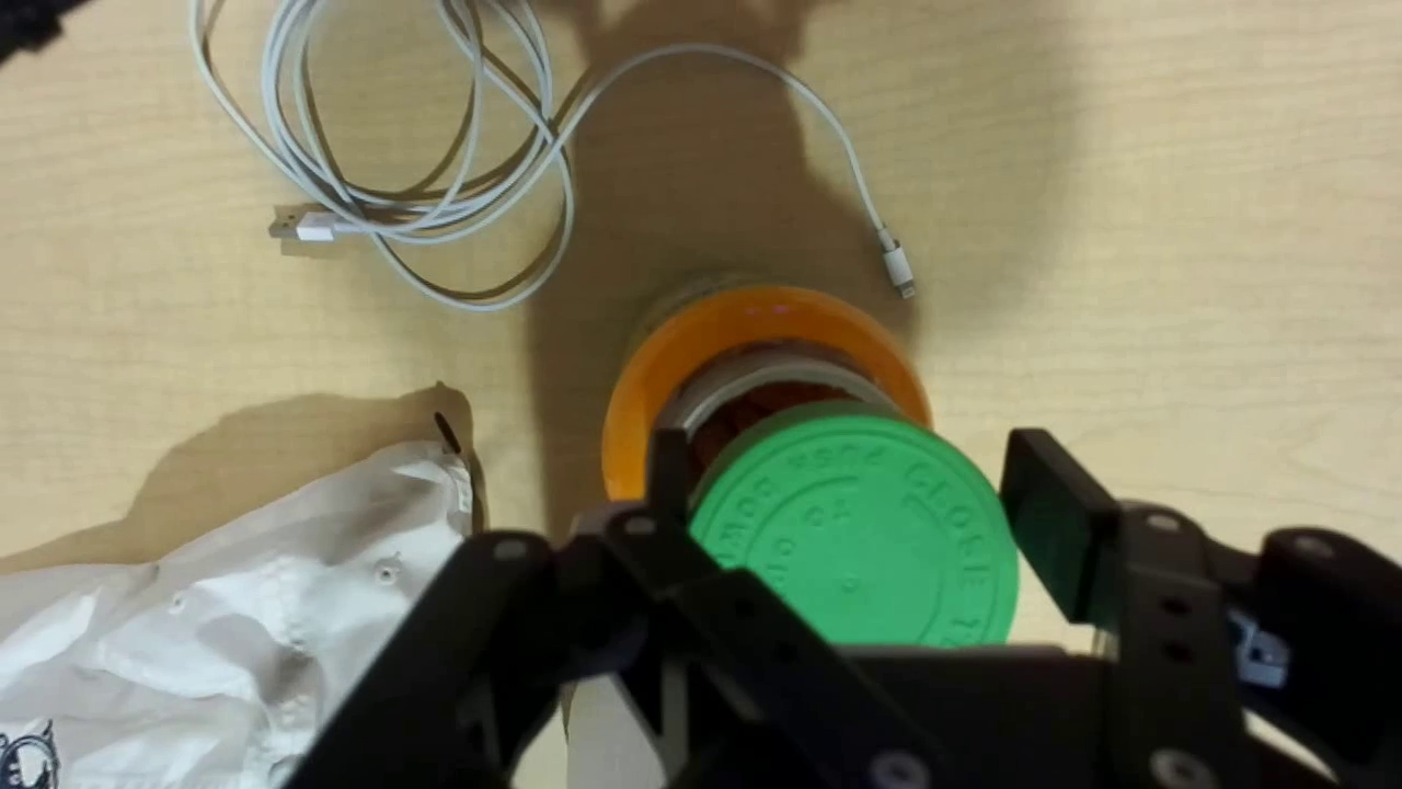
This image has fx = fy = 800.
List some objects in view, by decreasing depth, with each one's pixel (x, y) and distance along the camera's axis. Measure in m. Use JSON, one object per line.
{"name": "white USB cable", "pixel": [294, 146], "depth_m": 0.323}
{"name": "white fabric bag", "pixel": [217, 662], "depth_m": 0.276}
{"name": "orange container", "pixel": [713, 327], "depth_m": 0.227}

